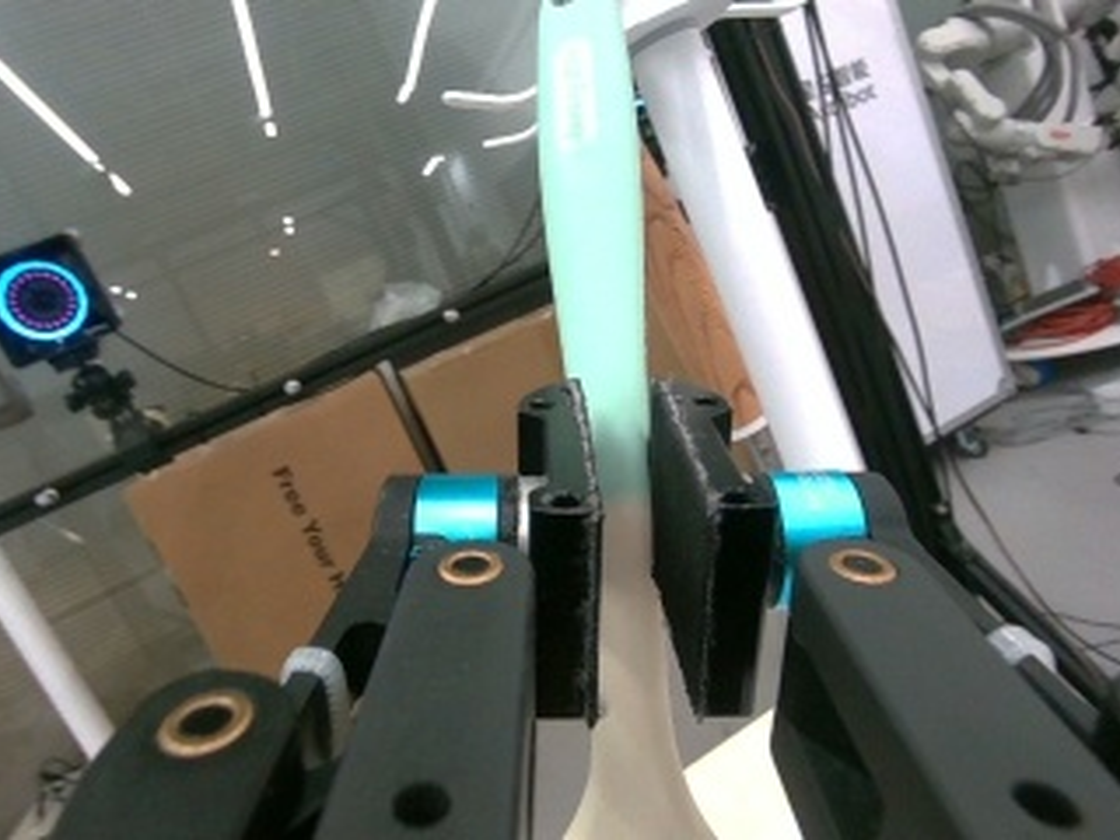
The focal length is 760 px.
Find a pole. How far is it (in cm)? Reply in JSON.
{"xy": [750, 264], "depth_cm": 19.7}
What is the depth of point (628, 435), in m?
0.102
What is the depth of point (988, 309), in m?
2.299
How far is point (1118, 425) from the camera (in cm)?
203.7
